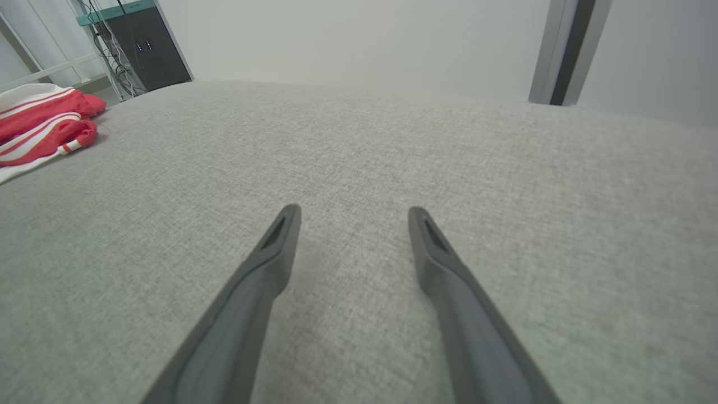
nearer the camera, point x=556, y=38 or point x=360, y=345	point x=360, y=345
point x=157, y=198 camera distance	0.157m
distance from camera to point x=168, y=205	0.149m
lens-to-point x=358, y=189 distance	0.137m
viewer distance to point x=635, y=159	0.132m
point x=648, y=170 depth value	0.124m
